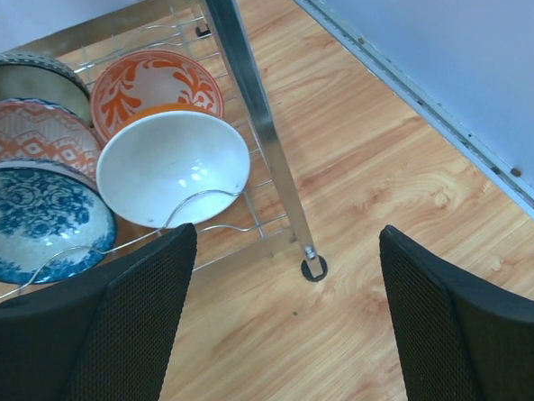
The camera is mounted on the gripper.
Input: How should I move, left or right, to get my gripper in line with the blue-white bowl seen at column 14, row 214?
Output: left
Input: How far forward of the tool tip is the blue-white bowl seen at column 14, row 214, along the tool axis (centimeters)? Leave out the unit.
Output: 10.6
